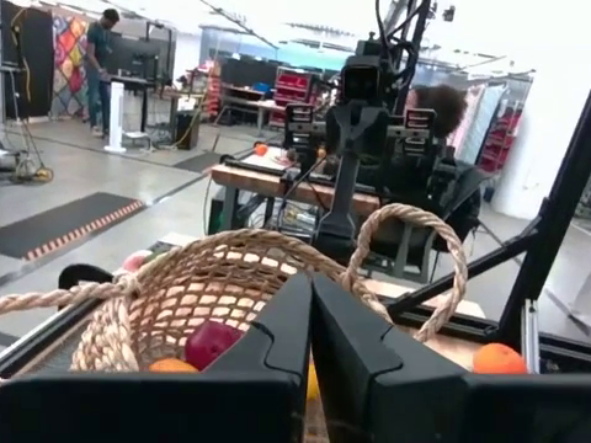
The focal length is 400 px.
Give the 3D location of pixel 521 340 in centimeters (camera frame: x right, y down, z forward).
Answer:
(42.4, 22.3, 75.8)

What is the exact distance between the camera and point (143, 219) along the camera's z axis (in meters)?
3.376

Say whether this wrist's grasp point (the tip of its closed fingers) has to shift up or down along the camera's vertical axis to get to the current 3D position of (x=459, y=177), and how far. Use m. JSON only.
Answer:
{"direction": "up", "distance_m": 0.210}

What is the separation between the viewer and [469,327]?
797mm

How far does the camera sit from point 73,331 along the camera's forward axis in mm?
592

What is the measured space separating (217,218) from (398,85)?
1.832 m

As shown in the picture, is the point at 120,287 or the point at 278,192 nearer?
the point at 120,287

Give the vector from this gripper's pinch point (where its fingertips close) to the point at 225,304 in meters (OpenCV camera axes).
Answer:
(-0.099, 0.091, 0.417)

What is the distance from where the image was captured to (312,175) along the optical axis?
184.6 centimetres

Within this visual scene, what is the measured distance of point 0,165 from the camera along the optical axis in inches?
146.85

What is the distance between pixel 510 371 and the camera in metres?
0.636

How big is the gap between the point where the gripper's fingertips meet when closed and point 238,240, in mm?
347

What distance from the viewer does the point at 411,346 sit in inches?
2.65

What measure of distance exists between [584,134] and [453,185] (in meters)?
1.104

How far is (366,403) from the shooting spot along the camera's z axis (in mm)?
61

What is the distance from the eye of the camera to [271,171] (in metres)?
1.934

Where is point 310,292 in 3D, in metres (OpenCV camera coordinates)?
(0.003, 0.016, 0.092)

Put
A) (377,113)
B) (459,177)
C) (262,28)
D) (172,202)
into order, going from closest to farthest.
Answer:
(377,113) < (459,177) < (172,202) < (262,28)

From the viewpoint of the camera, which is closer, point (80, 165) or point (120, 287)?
point (120, 287)

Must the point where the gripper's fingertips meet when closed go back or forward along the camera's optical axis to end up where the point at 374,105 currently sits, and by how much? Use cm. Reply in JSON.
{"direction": "forward", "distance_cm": 39.9}

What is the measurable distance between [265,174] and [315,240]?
1.186 metres

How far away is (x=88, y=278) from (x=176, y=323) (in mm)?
262

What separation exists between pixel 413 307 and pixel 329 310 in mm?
737

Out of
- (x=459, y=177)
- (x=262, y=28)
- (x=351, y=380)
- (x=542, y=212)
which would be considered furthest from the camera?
(x=262, y=28)

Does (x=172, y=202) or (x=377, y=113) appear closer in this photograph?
(x=377, y=113)

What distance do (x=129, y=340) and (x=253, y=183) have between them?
157.6 centimetres

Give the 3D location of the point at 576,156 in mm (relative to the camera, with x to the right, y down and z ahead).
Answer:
(459, -106, 665)
